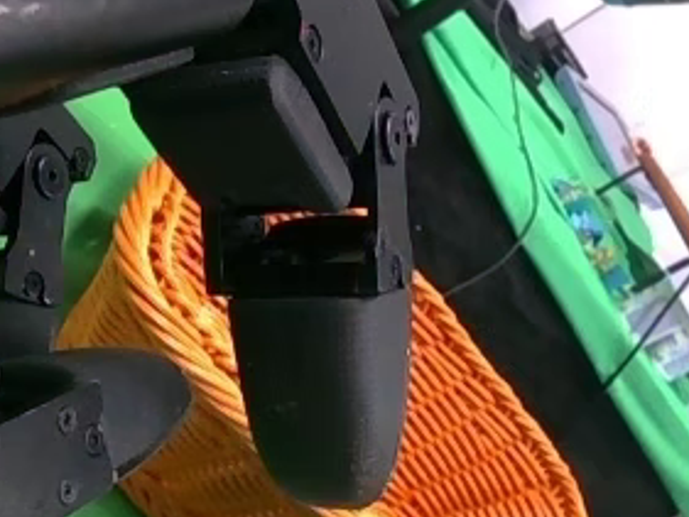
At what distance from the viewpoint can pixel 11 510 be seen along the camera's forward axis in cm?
9.9

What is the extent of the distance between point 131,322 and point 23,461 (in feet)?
0.622

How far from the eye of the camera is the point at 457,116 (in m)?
0.862

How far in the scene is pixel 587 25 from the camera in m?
1.908

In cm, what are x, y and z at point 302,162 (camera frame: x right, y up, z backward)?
(-0.5, 1.2, -11.8)

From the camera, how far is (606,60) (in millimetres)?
1931

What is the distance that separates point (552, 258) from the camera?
91.4 cm

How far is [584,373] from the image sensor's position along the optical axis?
0.956m

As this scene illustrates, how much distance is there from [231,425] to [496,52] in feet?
2.808

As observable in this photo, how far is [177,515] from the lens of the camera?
0.331 metres

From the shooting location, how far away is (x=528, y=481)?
49.6cm

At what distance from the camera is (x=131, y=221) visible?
0.282 meters

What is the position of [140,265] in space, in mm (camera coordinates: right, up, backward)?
(-59, -2, -275)

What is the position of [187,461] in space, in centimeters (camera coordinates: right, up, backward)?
(-5.2, -6.7, -31.4)
